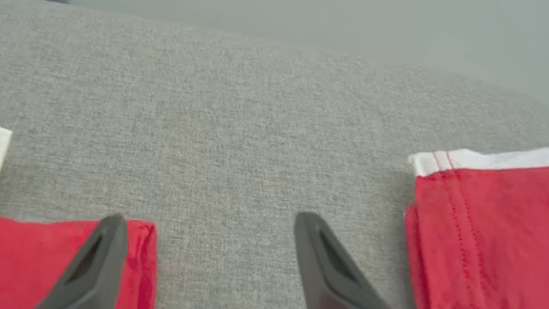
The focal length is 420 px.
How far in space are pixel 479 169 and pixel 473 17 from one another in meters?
0.467

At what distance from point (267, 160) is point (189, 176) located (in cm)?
4.0

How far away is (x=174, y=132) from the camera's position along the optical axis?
19.2 centimetres

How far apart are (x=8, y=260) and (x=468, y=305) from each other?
0.157m

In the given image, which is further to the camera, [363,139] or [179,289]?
[363,139]

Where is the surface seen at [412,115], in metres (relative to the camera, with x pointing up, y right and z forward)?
(0.022, 0.079, 0.269)

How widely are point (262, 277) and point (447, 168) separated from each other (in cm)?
9.8

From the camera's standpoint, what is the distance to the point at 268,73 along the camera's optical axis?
0.254 m

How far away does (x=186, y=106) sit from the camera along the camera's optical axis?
208mm

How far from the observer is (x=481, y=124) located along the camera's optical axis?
0.945 ft

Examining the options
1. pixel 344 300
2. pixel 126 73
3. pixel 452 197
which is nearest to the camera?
pixel 344 300

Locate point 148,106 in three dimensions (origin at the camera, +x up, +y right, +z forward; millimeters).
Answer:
(24, -61, 199)

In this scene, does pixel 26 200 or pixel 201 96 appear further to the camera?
pixel 201 96

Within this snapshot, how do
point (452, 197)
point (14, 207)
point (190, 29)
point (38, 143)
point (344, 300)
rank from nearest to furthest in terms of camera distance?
point (344, 300) → point (14, 207) → point (38, 143) → point (452, 197) → point (190, 29)

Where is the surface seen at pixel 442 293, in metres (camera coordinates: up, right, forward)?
(-0.049, 0.059, 0.158)

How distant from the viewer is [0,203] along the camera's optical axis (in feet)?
0.452

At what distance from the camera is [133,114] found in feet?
0.630

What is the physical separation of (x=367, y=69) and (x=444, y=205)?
0.135 m

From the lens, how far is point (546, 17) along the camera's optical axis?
608 millimetres

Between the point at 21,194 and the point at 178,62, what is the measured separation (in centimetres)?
12.0

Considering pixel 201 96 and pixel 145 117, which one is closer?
pixel 145 117

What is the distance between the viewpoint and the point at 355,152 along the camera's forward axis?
225 millimetres

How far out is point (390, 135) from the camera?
0.806ft
